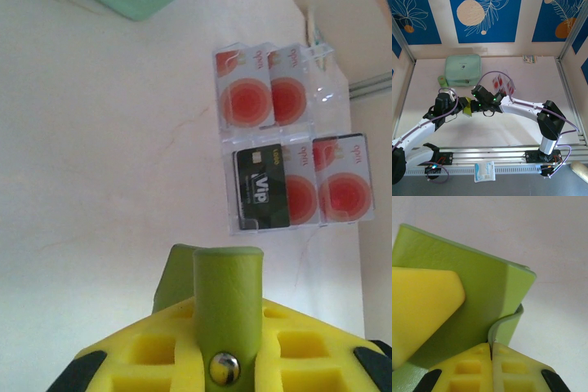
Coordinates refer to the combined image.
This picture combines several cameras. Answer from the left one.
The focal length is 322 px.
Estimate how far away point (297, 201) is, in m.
0.332
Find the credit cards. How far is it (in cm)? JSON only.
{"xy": [289, 99], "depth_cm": 34.3}
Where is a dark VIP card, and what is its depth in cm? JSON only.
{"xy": [263, 186], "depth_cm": 33.1}
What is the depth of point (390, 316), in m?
0.697
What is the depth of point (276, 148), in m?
0.331
